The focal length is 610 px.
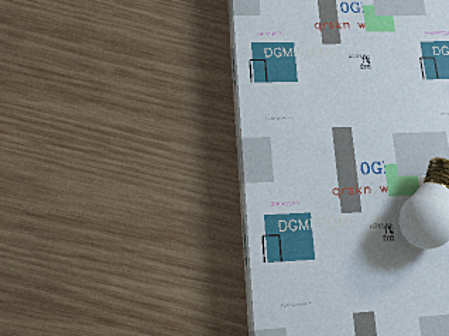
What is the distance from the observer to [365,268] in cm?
24.3

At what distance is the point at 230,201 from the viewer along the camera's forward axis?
0.878ft

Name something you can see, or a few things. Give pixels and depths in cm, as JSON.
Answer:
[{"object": "bulb", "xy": [431, 208], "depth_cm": 22.9}, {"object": "book", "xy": [343, 171], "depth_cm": 25.6}]

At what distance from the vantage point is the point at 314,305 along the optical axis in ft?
0.782

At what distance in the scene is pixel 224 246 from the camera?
10.29 inches

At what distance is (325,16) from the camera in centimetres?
27.9
